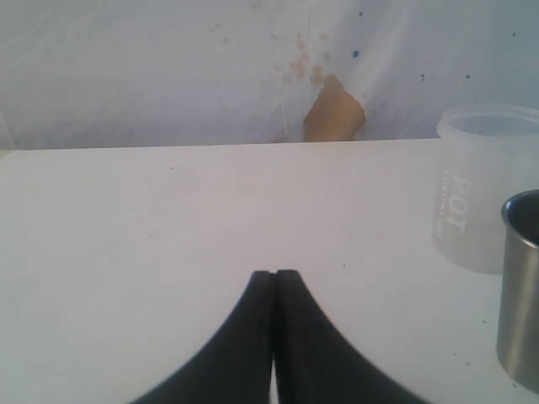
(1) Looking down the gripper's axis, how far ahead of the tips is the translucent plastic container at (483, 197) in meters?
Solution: 0.243
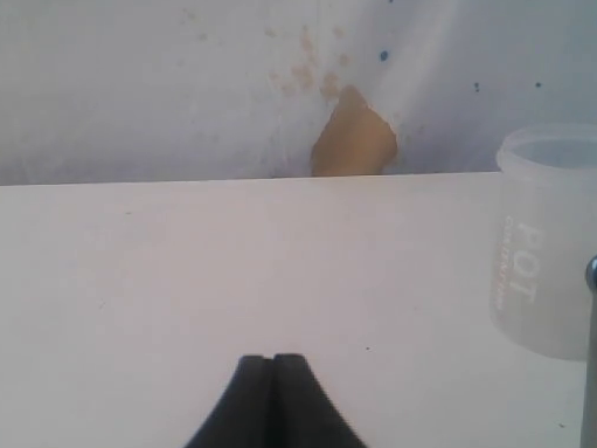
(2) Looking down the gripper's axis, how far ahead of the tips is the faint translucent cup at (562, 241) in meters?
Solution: 0.242
